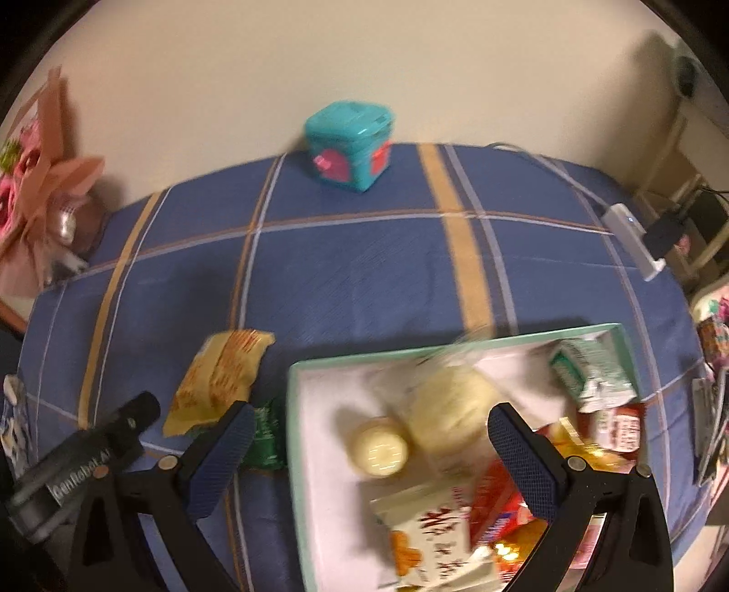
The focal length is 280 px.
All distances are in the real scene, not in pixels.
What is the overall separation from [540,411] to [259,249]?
29.5 cm

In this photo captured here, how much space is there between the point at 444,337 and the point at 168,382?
0.808ft

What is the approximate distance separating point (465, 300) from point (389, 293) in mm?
65

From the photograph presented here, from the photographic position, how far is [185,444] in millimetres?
182

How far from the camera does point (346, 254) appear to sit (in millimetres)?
251

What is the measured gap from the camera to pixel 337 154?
248 mm

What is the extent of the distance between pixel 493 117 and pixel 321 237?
30.7 cm

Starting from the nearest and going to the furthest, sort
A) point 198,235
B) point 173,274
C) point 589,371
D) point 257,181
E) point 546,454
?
1. point 546,454
2. point 589,371
3. point 173,274
4. point 198,235
5. point 257,181

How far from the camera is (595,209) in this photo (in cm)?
28.8

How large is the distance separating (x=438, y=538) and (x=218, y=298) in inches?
10.20

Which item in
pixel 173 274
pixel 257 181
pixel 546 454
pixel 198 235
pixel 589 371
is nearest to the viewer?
pixel 546 454

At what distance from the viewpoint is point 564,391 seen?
0.191 m

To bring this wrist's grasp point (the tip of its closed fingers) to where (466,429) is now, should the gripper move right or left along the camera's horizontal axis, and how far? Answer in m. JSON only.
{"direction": "right", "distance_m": 0.053}

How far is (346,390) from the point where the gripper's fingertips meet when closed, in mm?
73

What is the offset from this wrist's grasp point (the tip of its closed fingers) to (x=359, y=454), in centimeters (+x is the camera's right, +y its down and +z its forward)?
(-0.7, 4.4, 2.6)

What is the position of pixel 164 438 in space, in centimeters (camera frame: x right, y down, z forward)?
(-18.1, 10.4, 18.3)

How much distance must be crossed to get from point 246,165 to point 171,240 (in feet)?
0.501

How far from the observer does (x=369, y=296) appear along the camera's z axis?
232 millimetres

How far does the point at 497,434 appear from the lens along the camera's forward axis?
93 millimetres

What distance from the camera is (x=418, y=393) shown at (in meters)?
0.166

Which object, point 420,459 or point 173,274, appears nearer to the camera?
point 420,459

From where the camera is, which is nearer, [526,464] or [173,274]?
[526,464]

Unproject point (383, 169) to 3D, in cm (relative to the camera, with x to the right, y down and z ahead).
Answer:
(1.7, -18.0, 29.9)

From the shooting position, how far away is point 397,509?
136mm

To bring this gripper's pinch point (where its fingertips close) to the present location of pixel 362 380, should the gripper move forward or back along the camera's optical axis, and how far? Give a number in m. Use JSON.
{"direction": "forward", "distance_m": 0.072}

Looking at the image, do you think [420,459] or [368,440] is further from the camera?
[420,459]

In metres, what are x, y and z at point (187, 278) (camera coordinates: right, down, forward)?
(-0.192, -0.044, 0.249)
